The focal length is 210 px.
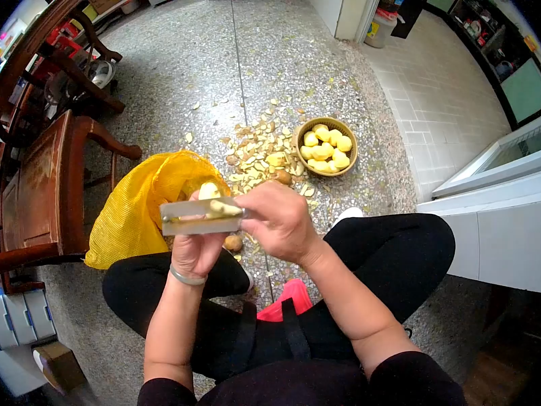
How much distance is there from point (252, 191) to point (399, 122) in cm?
86.6

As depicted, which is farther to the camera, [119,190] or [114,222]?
[119,190]

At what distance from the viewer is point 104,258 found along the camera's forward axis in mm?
383

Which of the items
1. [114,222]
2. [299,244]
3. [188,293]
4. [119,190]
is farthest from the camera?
[119,190]

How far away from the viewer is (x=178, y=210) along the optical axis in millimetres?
200

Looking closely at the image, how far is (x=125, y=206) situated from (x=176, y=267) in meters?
0.31

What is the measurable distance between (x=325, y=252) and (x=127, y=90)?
1.23 m

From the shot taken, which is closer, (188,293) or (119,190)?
(188,293)

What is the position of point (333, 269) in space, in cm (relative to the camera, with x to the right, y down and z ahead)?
(8.4, 8.9, 25.7)

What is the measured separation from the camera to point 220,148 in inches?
28.88

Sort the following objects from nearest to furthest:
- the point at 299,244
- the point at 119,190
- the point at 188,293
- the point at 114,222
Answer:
1. the point at 299,244
2. the point at 188,293
3. the point at 114,222
4. the point at 119,190

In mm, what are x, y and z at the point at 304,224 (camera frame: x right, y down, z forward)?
(38, 25, 234)

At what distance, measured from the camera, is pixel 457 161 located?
727 mm

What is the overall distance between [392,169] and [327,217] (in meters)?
0.33

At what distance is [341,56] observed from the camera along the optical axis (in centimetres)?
77.6

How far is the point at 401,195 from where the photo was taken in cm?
68.5

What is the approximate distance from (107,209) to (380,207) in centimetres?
87.7

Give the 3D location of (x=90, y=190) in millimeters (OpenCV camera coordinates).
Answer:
(-848, -61, 703)

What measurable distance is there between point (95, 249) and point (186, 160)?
38.8cm

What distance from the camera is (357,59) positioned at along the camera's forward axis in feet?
2.55

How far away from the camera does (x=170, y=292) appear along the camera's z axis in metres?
0.26

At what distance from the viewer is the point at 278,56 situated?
0.78 metres
